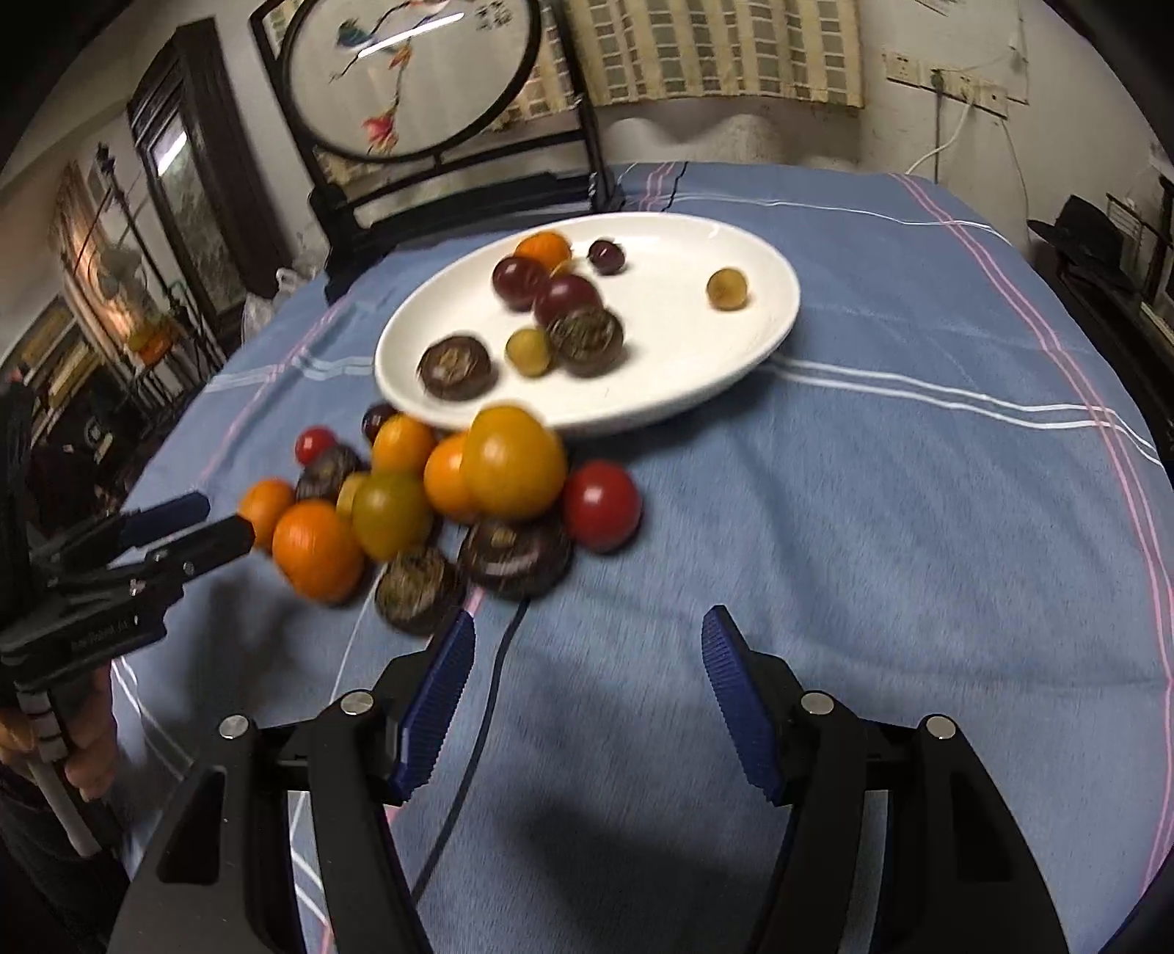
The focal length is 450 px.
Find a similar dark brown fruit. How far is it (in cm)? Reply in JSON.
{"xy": [519, 561], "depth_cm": 15.6}
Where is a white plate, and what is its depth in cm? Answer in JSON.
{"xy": [687, 349], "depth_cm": 23.1}
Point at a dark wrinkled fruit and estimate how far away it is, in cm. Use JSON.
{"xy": [454, 369], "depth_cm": 22.2}
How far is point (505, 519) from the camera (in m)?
0.166
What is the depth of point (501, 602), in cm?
16.6
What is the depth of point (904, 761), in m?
0.058
